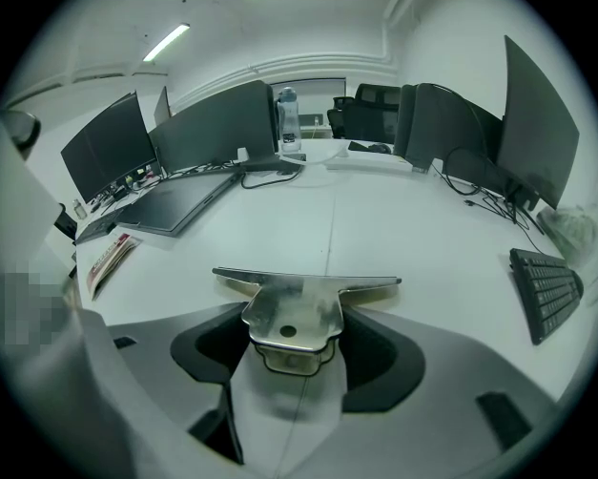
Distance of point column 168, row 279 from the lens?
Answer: 13.6 cm
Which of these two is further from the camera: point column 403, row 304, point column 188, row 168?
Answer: point column 188, row 168
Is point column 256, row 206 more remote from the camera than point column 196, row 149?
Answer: no
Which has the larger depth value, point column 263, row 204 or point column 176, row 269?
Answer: point column 263, row 204
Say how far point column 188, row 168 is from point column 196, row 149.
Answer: 12.3 cm
